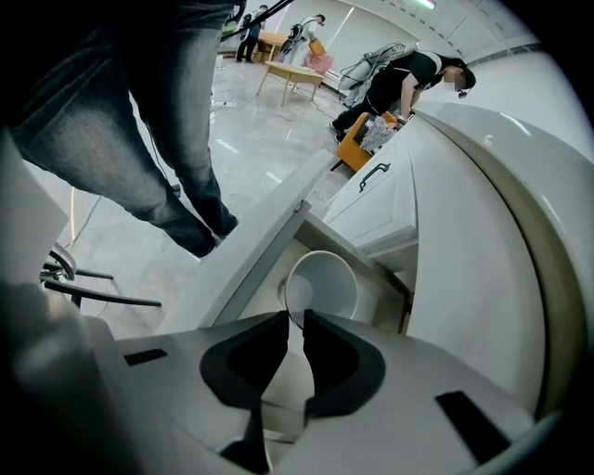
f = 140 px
[INFO] camera-to-point at <403, 159> distance (centimetres): 26.8
[INFO] nearer of the white cup at <325, 282> and the point at <277, 250>: white cup at <325, 282>
[INFO] camera-to-point at <193, 239> distance (centimetres): 53.2
